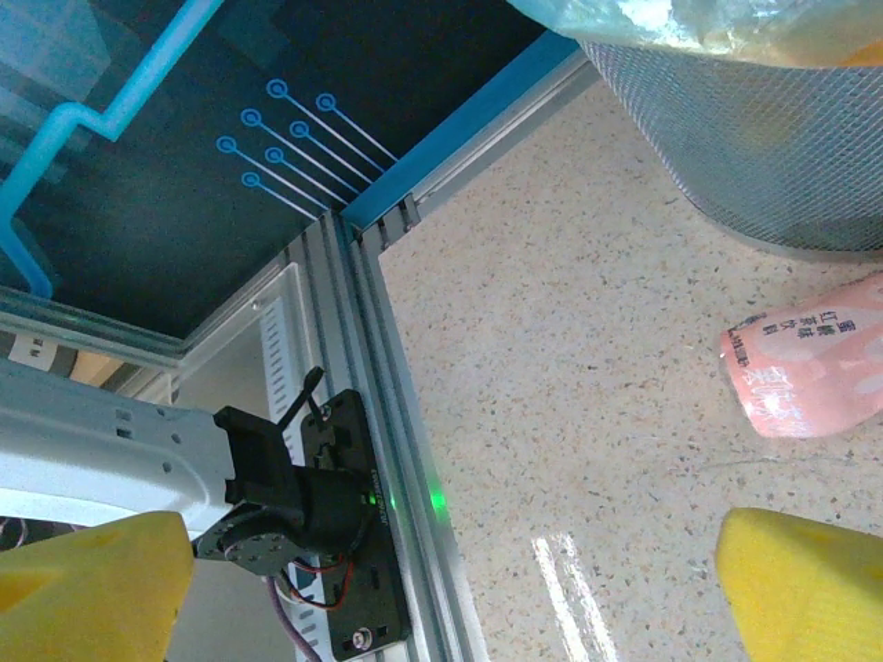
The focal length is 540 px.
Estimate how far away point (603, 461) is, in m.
0.323
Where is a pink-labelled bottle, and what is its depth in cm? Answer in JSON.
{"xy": [816, 366], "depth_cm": 22.0}
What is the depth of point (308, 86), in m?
0.467
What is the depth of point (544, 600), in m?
0.319
